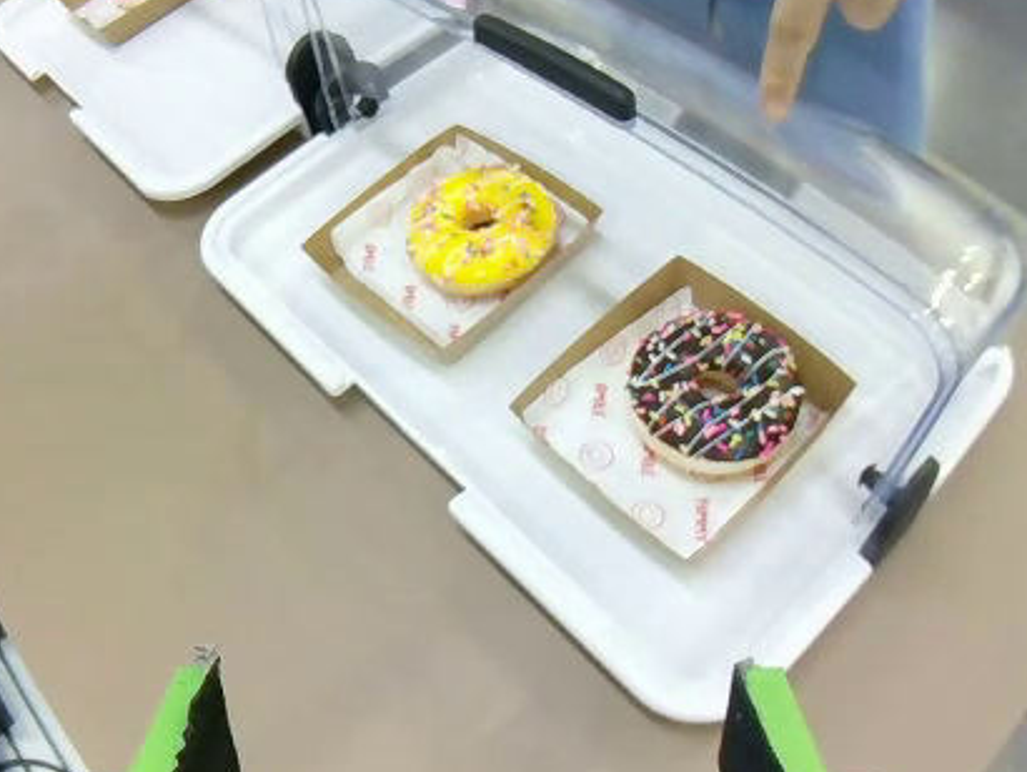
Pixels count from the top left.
Question: Reading the photo as a north-up map, which of the white paper liner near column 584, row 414 or the yellow donut near column 484, row 229 would you reach first when walking in from its northern edge?
(a) the white paper liner
(b) the yellow donut
Answer: (b)

Question: Suppose the sprinkled donut near column 712, row 384 gets towed away from the yellow donut near column 484, row 229. Which side of the sprinkled donut near column 712, row 384 is at the front, left or right?
(a) right
(b) left
Answer: (a)

Question: If a tape measure were stretched from the yellow donut near column 484, row 229 to the sprinkled donut near column 712, row 384, which way would it unroll in the image, left or right?
(a) left
(b) right
Answer: (b)

